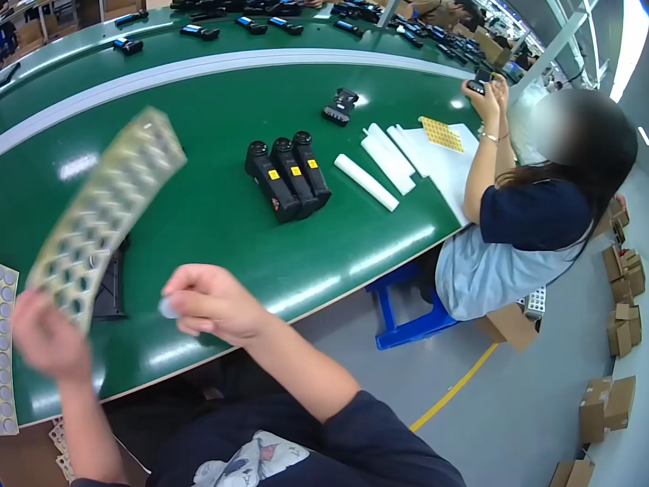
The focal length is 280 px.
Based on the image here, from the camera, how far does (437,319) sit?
3.099ft

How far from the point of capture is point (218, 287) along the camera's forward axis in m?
0.298

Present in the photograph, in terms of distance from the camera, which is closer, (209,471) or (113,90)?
(209,471)

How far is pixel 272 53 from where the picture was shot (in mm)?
834

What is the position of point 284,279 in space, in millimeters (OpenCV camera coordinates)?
(-97, 86, 675)

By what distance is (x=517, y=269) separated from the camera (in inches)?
24.98

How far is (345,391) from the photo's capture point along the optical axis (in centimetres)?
37.1

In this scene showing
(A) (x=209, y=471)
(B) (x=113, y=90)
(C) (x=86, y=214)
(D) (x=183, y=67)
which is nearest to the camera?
(C) (x=86, y=214)

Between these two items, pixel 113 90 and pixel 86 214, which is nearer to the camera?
pixel 86 214

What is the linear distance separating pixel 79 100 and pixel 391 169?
855mm

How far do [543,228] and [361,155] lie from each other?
1.586ft

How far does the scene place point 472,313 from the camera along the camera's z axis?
2.640 feet

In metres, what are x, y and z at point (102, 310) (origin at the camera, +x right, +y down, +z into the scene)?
(-0.337, 0.100, 0.322)

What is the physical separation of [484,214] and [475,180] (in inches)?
3.84

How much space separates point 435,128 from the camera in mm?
808

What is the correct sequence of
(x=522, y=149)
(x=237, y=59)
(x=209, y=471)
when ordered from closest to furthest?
(x=209, y=471) < (x=237, y=59) < (x=522, y=149)

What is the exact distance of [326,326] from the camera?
1153 mm

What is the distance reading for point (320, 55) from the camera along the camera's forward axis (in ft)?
3.095

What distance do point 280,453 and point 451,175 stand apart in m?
0.784

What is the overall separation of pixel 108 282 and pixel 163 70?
61.6cm

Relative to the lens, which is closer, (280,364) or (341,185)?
(280,364)

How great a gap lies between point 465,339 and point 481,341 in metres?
0.209

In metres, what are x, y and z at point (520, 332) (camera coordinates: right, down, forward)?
(1.066, 0.444, 1.183)
